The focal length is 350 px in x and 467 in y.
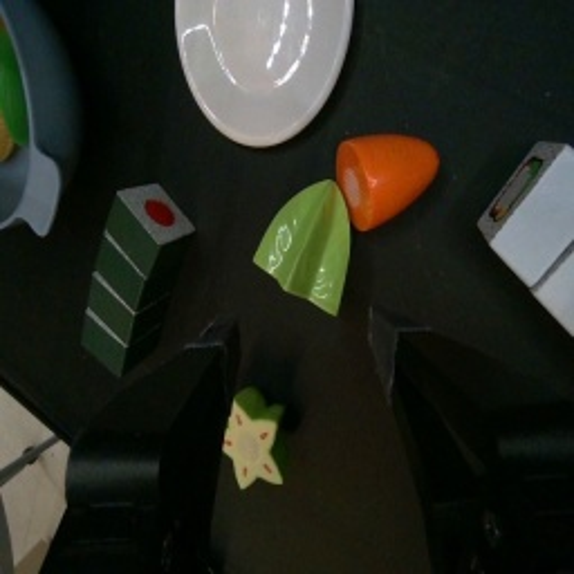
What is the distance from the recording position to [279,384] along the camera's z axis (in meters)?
0.245

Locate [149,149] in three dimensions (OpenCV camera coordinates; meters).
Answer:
(-0.097, -0.073, 0.247)

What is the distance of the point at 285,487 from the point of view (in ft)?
0.859

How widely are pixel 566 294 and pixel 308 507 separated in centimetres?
19.3

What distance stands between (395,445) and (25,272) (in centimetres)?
34.9

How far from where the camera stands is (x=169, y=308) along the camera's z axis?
270mm

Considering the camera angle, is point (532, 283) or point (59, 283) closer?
point (532, 283)

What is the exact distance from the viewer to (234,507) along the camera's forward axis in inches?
11.34

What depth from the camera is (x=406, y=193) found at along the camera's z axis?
16.6 centimetres

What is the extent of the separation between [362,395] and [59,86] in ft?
0.781

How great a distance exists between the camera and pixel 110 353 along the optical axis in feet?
0.804

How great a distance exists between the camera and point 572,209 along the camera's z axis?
0.433 feet

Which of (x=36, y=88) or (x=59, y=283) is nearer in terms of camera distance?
(x=36, y=88)

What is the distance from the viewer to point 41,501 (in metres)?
2.081

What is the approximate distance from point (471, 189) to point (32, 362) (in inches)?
16.36

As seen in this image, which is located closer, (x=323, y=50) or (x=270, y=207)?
(x=323, y=50)

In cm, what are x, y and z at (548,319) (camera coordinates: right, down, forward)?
(13.0, 1.2, 17.3)

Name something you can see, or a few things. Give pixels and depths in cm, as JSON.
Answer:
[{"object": "small yellow star-shaped toy starfruit", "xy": [252, 442], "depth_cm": 22.5}]
